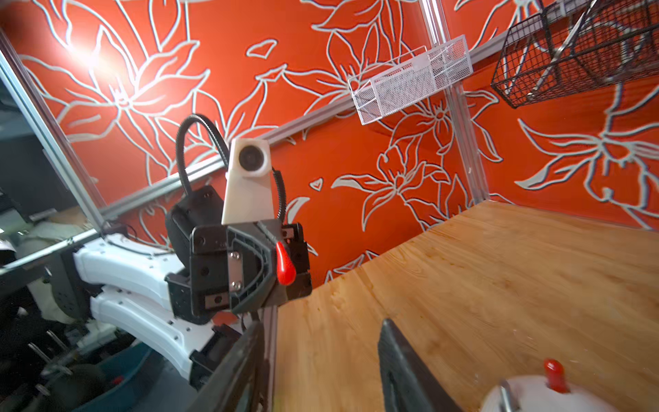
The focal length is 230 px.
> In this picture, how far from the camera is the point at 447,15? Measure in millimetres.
642
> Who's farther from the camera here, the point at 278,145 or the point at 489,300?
point at 278,145
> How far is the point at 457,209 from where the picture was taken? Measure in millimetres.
779
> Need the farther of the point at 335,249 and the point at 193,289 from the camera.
point at 335,249
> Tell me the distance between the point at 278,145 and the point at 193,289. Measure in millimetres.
503
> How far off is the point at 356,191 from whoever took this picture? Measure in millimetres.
711
